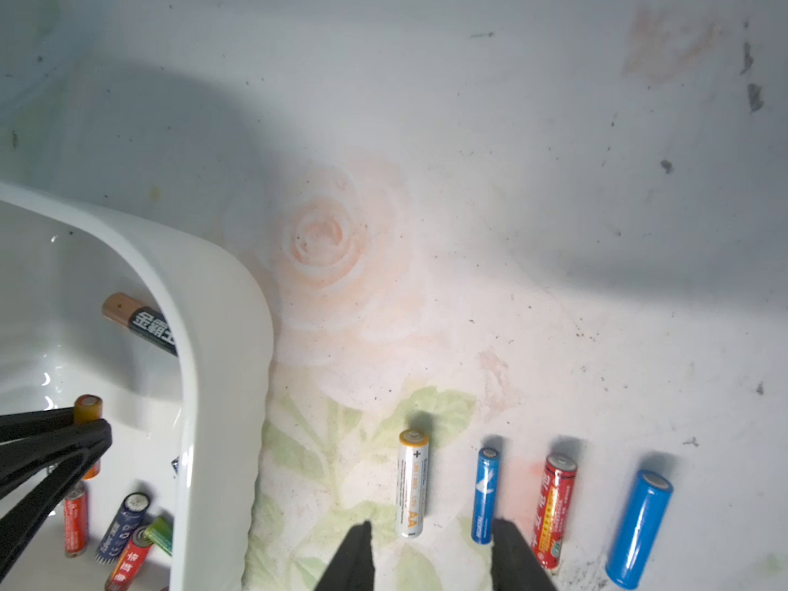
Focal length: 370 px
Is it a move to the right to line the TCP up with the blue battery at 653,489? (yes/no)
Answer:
yes
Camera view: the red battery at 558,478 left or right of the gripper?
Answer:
right
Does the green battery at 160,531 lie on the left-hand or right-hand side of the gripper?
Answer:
left
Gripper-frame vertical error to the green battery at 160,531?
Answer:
11.0 cm down
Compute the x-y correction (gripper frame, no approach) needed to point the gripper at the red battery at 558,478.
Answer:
5.9 cm right, 4.0 cm down
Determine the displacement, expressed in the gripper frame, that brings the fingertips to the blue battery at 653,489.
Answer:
9.7 cm right, 3.9 cm down, 4.8 cm forward
